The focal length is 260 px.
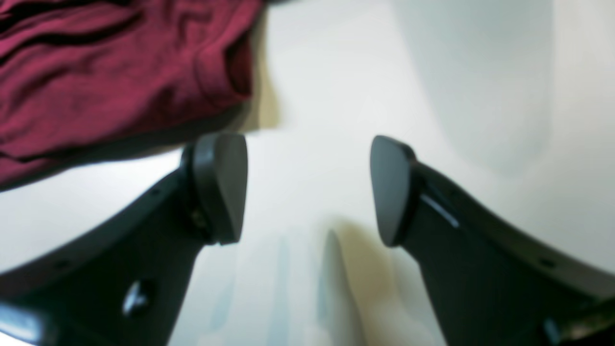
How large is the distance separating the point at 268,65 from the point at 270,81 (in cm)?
1.4

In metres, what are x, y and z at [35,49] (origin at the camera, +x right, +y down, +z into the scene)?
(-0.205, -0.093, 0.194)

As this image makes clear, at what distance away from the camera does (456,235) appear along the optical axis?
6.6 cm

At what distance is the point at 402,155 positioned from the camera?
83mm

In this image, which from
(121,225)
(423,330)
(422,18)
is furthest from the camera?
(422,18)

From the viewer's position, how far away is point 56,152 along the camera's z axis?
0.173 metres

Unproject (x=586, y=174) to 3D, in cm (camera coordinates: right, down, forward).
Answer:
(17.7, 0.1, 16.4)

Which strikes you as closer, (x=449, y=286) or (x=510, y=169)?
(x=449, y=286)

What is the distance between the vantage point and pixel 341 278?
0.494ft

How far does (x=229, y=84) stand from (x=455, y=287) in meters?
0.149

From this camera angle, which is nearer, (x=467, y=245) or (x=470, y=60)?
(x=467, y=245)

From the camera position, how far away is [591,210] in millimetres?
158

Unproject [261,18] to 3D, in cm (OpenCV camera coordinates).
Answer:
(-3.7, -12.1, 20.6)

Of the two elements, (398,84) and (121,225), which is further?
(398,84)

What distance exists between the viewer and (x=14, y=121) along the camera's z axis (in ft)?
0.586

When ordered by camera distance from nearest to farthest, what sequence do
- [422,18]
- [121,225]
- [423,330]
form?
[121,225], [423,330], [422,18]

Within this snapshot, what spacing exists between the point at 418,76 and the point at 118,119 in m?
0.204

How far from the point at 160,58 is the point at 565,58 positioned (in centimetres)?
29.6

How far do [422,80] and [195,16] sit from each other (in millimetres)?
180

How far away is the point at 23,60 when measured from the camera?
0.191m

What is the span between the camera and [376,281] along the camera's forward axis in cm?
15.0

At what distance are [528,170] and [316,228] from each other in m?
0.140

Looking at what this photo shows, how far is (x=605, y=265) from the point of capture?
0.149 m
